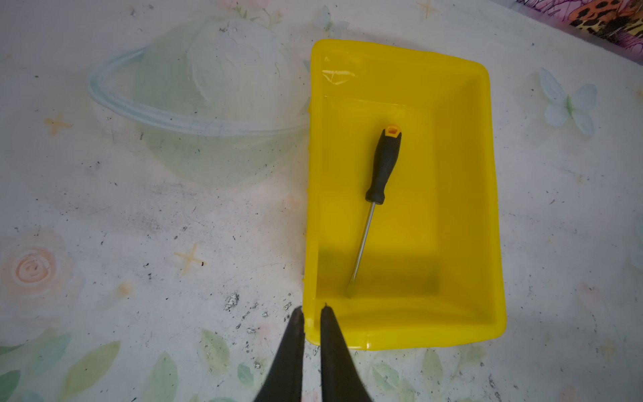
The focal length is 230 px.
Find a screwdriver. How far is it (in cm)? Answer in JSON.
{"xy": [387, 149], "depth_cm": 24.9}
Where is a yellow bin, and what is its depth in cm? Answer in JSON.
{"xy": [427, 297], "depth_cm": 26.1}
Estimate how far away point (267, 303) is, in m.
0.24
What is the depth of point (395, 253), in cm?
26.2
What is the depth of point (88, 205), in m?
0.22
